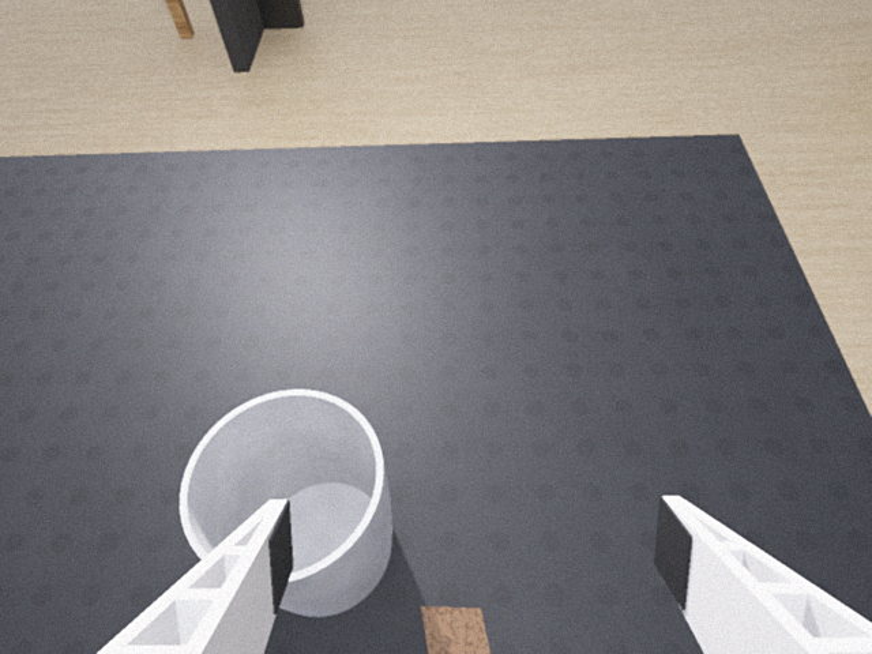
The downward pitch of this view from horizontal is 54°.
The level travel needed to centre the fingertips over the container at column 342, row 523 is 6 inches.
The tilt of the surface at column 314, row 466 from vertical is 6°.
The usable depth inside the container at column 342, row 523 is 5 inches.
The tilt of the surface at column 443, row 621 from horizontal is 49°.
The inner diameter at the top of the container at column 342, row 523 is 4 inches.
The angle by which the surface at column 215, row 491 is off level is 88°.
